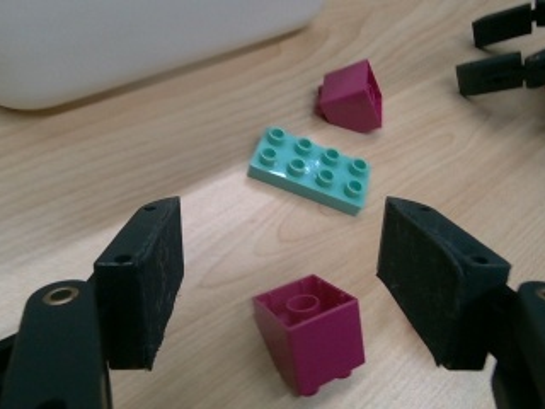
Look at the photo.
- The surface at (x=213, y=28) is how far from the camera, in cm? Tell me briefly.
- Roughly 21.6 centimetres from the viewpoint.
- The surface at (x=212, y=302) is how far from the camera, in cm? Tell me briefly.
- Roughly 16.0 centimetres from the viewpoint.
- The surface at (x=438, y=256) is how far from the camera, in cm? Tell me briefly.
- Roughly 8.0 centimetres from the viewpoint.
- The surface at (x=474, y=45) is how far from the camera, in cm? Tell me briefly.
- Roughly 33.9 centimetres from the viewpoint.
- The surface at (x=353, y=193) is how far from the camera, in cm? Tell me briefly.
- Roughly 19.5 centimetres from the viewpoint.
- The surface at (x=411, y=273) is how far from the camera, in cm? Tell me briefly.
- Roughly 9.0 centimetres from the viewpoint.
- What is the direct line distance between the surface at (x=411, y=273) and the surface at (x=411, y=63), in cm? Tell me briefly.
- ~25.7 centimetres
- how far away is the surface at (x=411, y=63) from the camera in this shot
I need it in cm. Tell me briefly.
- Roughly 30.0 centimetres.
